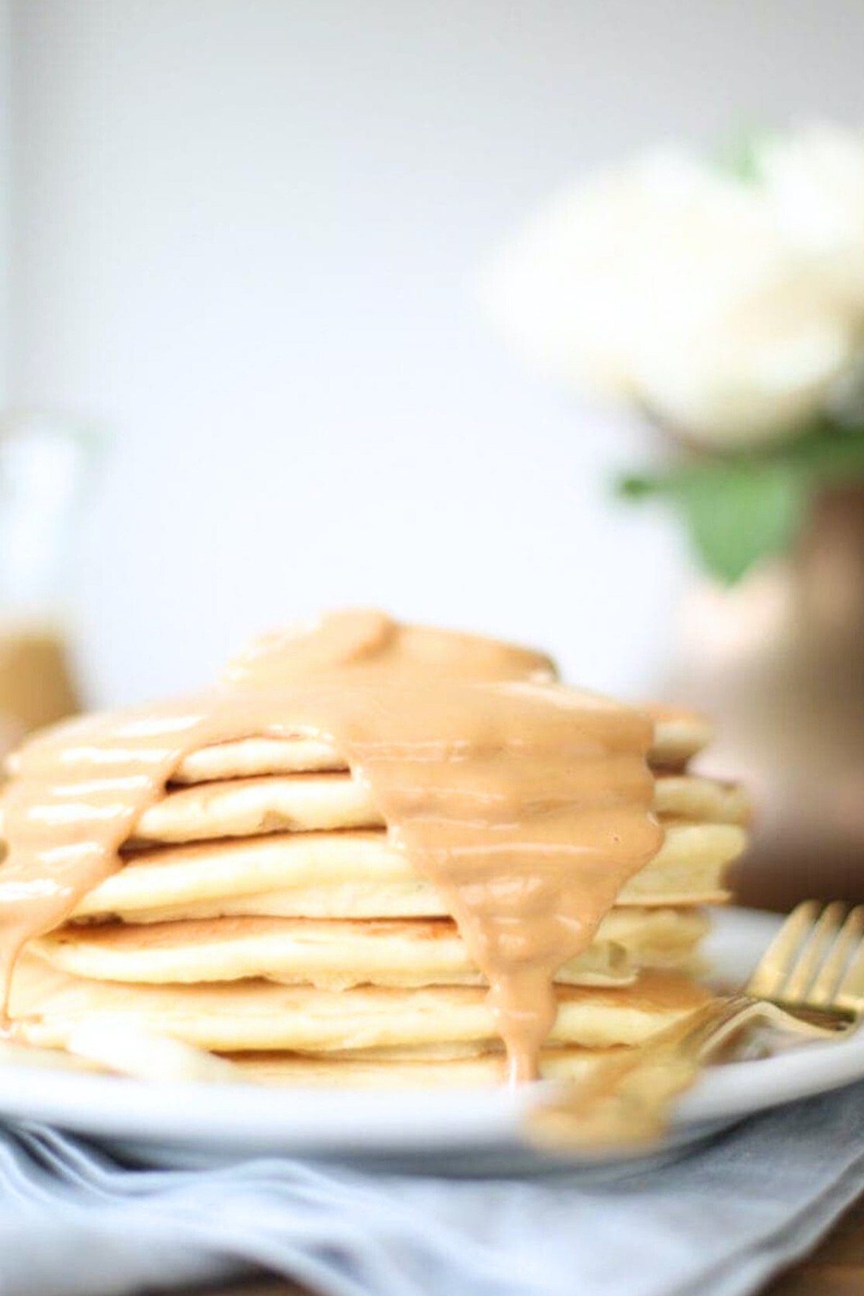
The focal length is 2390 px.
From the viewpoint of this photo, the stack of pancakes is 41.7 cm away.
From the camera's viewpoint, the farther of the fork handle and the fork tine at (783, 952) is the fork tine.
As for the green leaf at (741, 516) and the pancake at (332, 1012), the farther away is the green leaf.
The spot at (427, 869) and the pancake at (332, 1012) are 3.1 cm apart.
